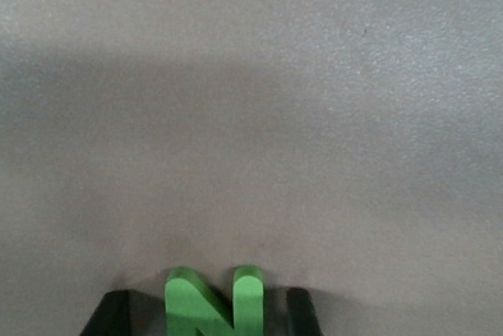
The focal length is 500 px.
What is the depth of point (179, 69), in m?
0.15
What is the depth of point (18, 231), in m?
0.15
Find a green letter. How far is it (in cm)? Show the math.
Location: (195, 312)
Opposite edges: (168, 322), (262, 320)
Apparent size = sqrt((262 - 168)^2 + (322 - 320)^2) = 94 px
Real size ≈ 2.8 cm
Distance from the camera = focal length * real size / apparent size = 500 * 2.8 / 94 = 14.9 cm
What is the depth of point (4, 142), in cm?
14.9
